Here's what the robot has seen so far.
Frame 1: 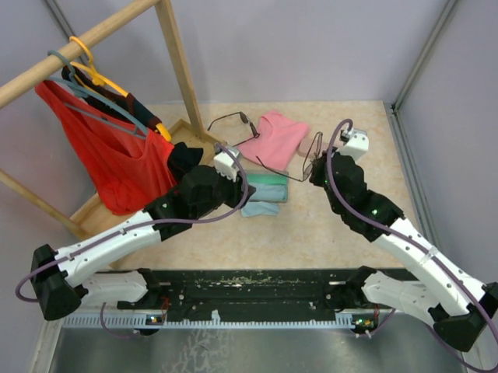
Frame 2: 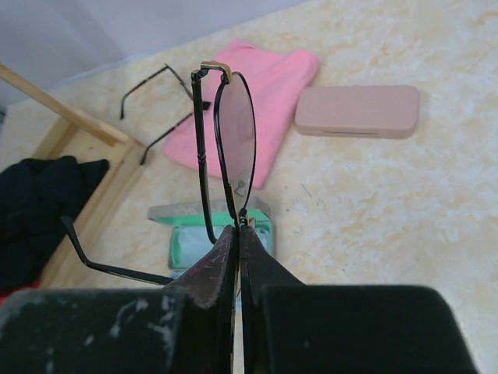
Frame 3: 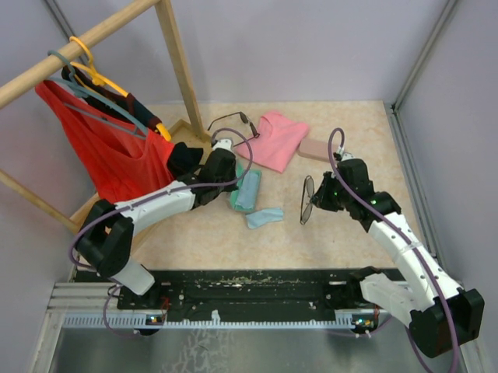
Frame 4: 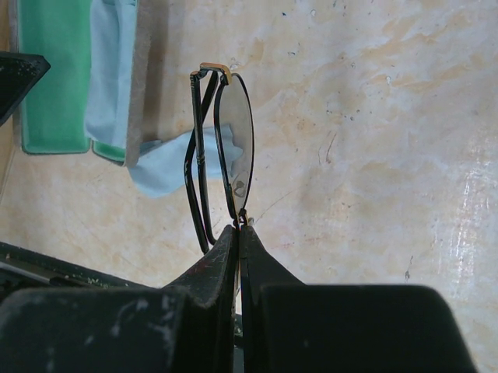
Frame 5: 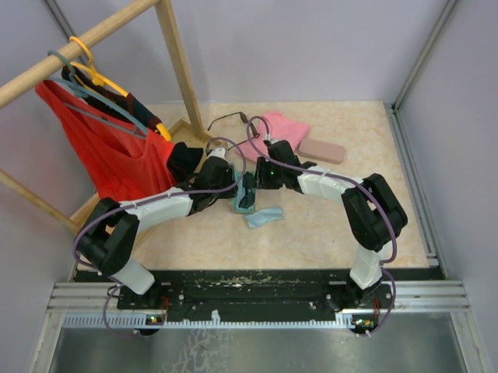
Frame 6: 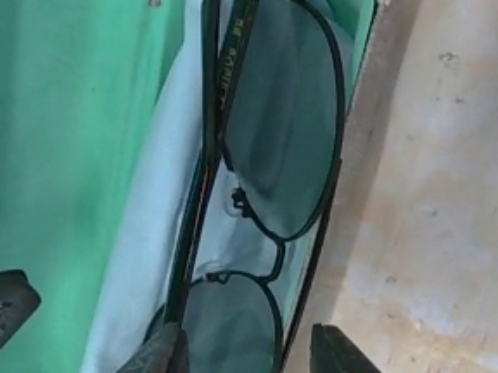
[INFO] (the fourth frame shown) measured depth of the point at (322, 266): 29.0 cm.
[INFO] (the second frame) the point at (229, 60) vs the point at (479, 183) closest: The point at (479, 183).
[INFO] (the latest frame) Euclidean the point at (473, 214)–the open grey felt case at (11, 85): 11.8 cm.
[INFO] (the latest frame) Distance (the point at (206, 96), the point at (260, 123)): 1.8 cm.
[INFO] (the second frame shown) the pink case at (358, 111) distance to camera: 42.3 cm.
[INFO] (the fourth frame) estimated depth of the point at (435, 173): 23.6 cm.
